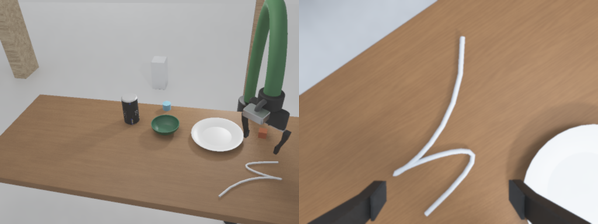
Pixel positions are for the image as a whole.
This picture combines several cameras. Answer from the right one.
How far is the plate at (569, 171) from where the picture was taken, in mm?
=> 284 mm
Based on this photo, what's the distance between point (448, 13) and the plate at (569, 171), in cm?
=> 29.0 cm
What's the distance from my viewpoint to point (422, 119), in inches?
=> 11.0 in
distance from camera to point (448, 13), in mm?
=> 271 mm
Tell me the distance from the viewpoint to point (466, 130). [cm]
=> 28.1 cm
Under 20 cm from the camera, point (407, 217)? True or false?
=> false
